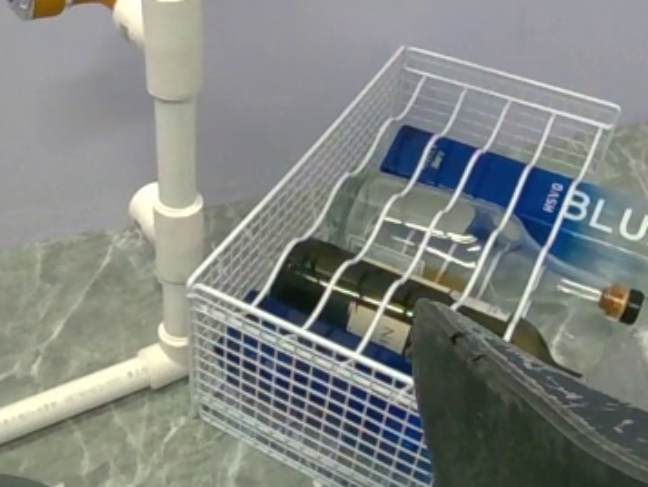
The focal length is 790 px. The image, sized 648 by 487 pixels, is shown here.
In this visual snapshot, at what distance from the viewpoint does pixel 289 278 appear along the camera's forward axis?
24.48 inches

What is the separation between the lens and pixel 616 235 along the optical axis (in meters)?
0.701

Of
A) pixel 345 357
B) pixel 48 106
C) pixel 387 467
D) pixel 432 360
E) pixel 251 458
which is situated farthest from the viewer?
pixel 48 106

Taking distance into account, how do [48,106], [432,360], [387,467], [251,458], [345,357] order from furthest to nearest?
1. [48,106]
2. [251,458]
3. [387,467]
4. [345,357]
5. [432,360]

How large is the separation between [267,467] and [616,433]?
20.10 inches

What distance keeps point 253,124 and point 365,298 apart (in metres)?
0.237

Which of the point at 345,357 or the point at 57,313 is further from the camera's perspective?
the point at 57,313

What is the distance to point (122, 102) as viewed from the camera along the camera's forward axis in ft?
2.226

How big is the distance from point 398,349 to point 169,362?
0.175m

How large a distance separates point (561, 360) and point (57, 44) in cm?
49.2

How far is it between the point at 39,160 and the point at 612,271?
515 millimetres

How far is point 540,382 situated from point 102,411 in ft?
1.774

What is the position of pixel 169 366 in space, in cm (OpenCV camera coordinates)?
(-12.1, 9.6, 60.4)

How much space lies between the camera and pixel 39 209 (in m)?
0.711

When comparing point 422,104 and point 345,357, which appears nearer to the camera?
point 345,357

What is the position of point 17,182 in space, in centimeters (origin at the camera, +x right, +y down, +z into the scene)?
(-28.0, -5.5, 68.4)

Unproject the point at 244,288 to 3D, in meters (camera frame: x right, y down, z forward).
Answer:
(-0.059, 0.032, 0.566)

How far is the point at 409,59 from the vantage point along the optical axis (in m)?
0.765

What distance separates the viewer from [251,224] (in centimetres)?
54.9

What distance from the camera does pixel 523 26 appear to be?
807 millimetres

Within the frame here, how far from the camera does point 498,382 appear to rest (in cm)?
10.9

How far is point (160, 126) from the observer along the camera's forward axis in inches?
18.62

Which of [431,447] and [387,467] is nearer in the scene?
[431,447]
